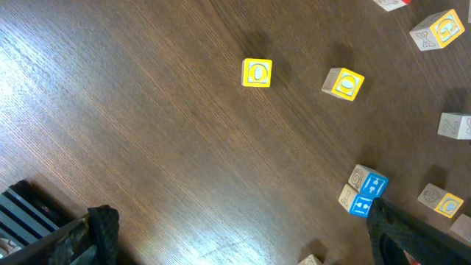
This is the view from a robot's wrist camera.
How far are the tips of the gripper jaws from the yellow block at pixel (450, 203)?

About 37.7 centimetres

